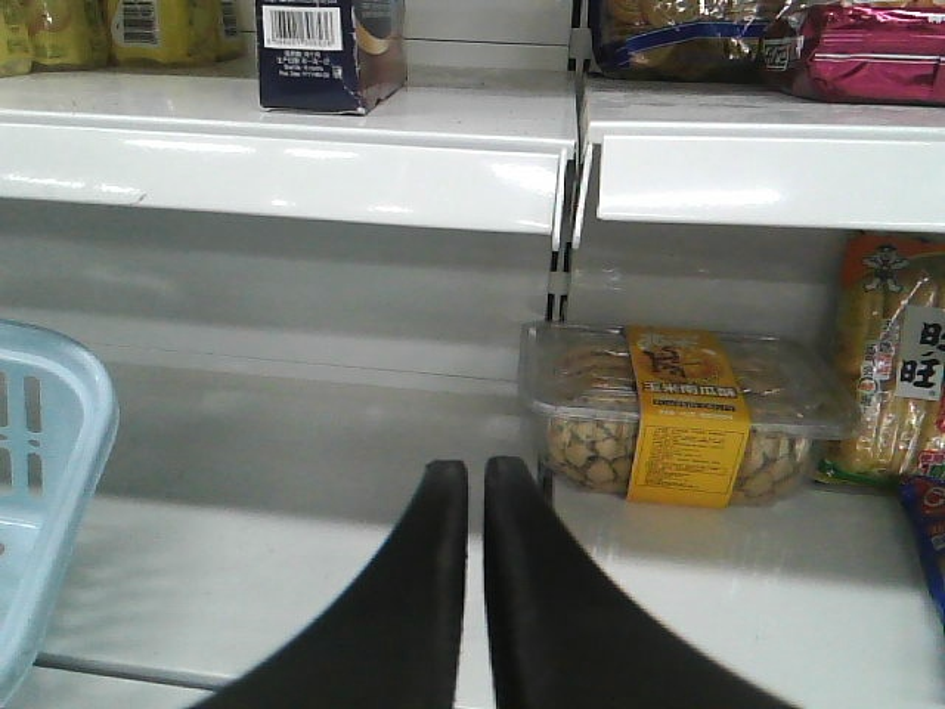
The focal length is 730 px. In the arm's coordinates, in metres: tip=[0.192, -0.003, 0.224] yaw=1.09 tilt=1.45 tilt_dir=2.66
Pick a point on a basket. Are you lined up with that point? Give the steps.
Basket: pixel (52, 473)
Spot straight below the gripper: (469, 513)
Gap right in the image ≈ -0.205 m
Gap up in the image ≈ 0.210 m
Image right, in the arm's axes = (cos(yaw), sin(yaw)) = (cos(1.09), sin(1.09)) = (0.462, 0.887)
Image up, in the arm's axes = (-sin(yaw), cos(yaw)) = (-0.887, 0.462)
Move = gap right * image right + gap up * image up = -0.205 * (0.462, 0.887) + 0.210 * (-0.887, 0.462) = (-0.281, -0.085) m
Goal = tip + move = (0.192, -0.003) + (-0.281, -0.085) = (-0.089, -0.088) m
Distance to move = sqrt((-0.281)^2 + (-0.085)^2) = 0.294 m
Lined up (within 0.02 m)? 0.294 >= 0.02, so no
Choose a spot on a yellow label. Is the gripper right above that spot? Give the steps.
Yellow label: pixel (679, 415)
Spot straight below the gripper: (469, 513)
Gap right in the image ≈ 0.152 m
Gap up in the image ≈ 0.317 m
Image right, in the arm's axes = (cos(yaw), sin(yaw)) = (cos(1.09), sin(1.09)) = (0.462, 0.887)
Image up, in the arm's axes = (-sin(yaw), cos(yaw)) = (-0.887, 0.462)
Move = gap right * image right + gap up * image up = 0.152 * (0.462, 0.887) + 0.317 * (-0.887, 0.462) = (-0.211, 0.281) m
Goal = tip + move = (0.192, -0.003) + (-0.211, 0.281) = (-0.019, 0.278) m
Distance to move = sqrt((-0.211)^2 + 0.281^2) = 0.351 m
Lined up (within 0.02 m)? 0.351 >= 0.02, so no
